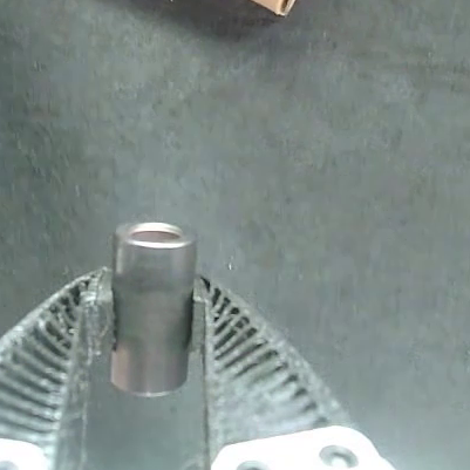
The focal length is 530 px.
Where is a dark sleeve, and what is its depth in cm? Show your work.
Position in the image: (152, 307)
Edge pixels: (153, 395), (155, 223)
Span in the image = √((155 − 153)² + (395 − 223)²) = 172 px
Real span ≈ 4.0 cm
Depth = focal length × real span / span in the image = 530 × 4.0 / 172 = 12.3 cm
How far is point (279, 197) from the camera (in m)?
0.231
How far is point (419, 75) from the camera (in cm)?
23.1
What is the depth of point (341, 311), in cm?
22.5
